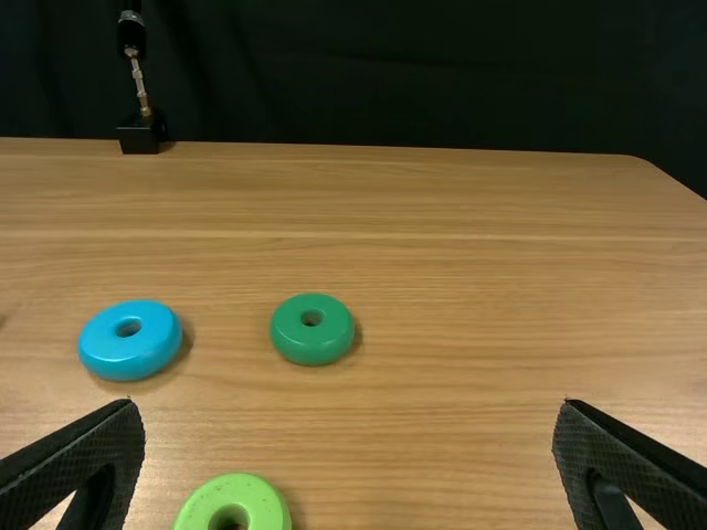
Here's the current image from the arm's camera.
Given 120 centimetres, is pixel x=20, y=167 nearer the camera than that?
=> Yep.
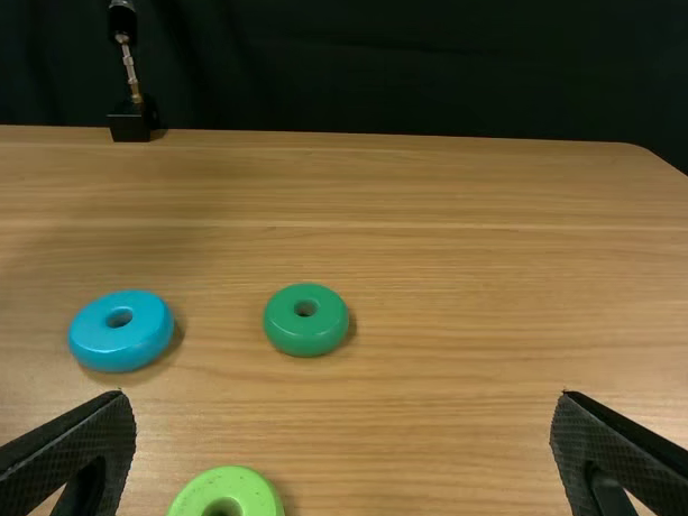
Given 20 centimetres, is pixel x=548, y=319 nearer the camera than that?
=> Nope.
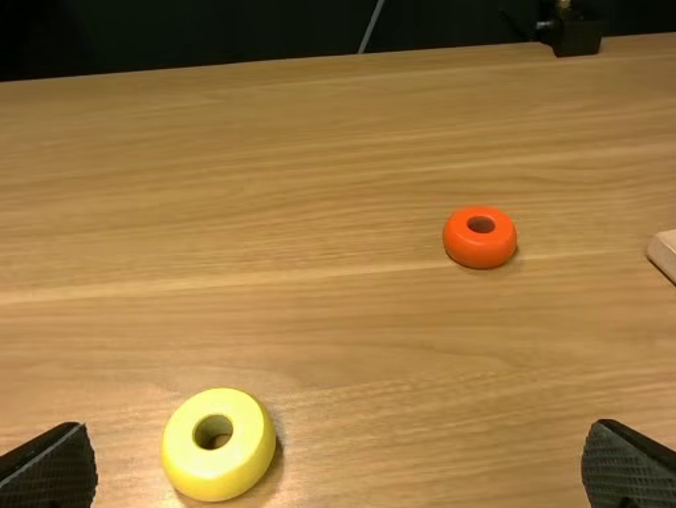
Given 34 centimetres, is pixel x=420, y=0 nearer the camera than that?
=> Nope.
